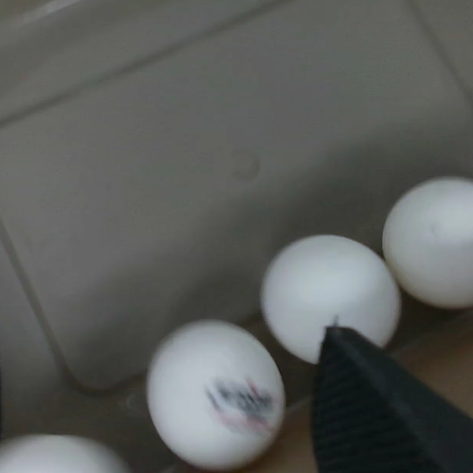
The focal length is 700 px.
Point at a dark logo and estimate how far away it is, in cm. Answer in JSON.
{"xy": [241, 402], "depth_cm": 18.8}
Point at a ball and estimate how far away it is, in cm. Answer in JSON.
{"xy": [450, 230], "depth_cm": 20.3}
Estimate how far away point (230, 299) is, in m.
0.231
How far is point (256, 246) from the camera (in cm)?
23.6
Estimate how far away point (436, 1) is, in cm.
26.3
